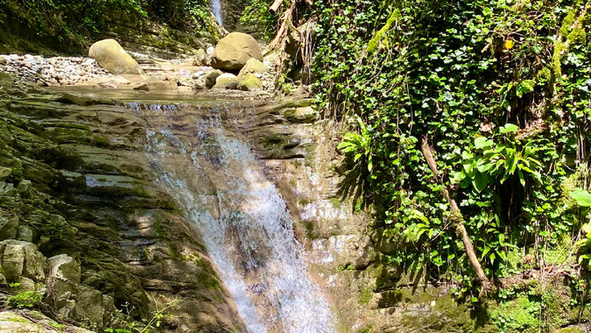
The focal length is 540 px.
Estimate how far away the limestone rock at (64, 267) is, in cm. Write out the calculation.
Endpoints: (48, 269), (81, 269)
True size ≈ 23.5 cm
Apparent size = 81 - 48 = 33 px
Depth = focal length × true size / apparent size = 540 × 23.5 / 33 = 384.5 cm
